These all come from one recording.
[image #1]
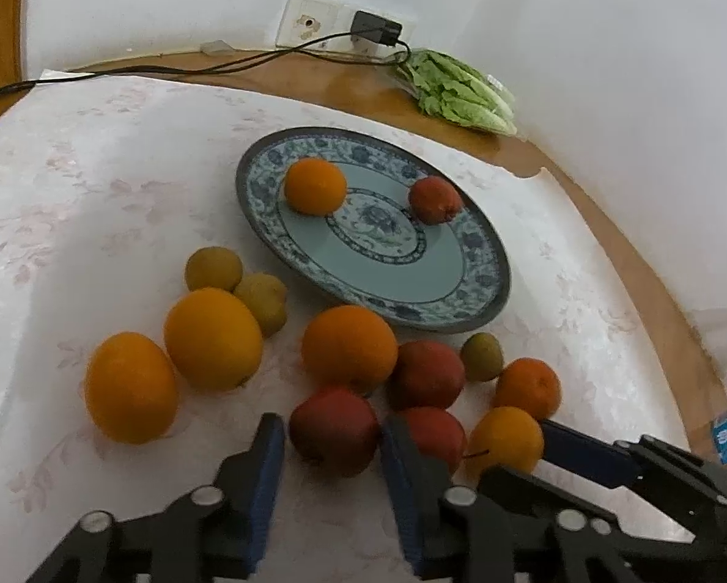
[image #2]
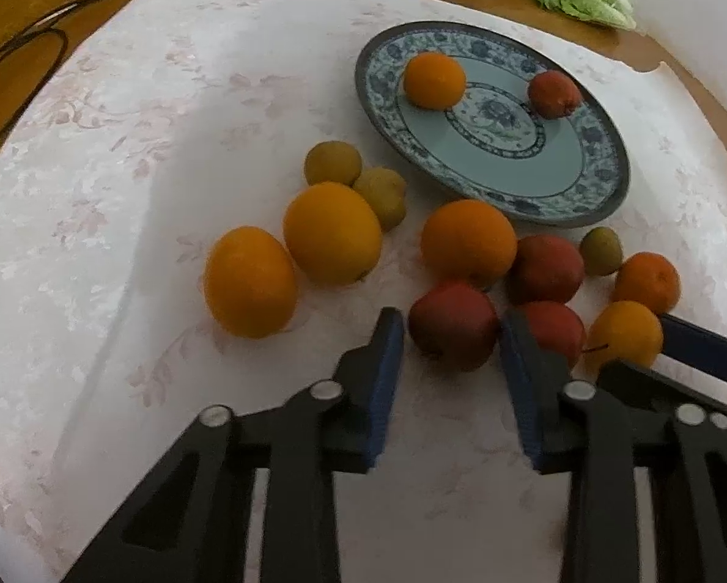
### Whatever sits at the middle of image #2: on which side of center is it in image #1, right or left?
left

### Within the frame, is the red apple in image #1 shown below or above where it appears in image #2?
below

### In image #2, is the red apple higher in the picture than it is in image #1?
yes

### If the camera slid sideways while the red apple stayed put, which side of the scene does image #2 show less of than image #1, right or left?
right

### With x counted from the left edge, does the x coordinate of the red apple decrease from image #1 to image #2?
no

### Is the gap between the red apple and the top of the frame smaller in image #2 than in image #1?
yes

